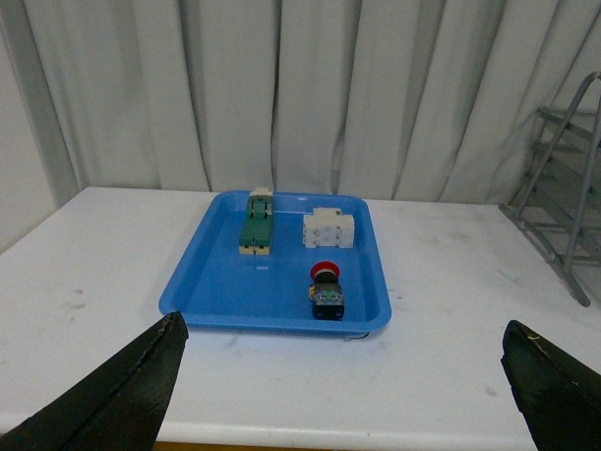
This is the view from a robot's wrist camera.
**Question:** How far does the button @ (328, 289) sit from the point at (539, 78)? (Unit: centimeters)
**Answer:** Around 47.7 centimeters.

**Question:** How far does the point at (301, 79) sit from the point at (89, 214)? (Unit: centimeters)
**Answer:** Around 42.6 centimeters.

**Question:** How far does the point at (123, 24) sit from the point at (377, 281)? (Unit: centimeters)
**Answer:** Around 52.9 centimeters.

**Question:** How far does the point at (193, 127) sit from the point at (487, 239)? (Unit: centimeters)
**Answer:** Around 52.4 centimeters.

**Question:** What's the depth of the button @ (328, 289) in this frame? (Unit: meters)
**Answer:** Its depth is about 0.461 meters.

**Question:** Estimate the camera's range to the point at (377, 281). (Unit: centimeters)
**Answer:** About 48.9 centimeters from the camera.

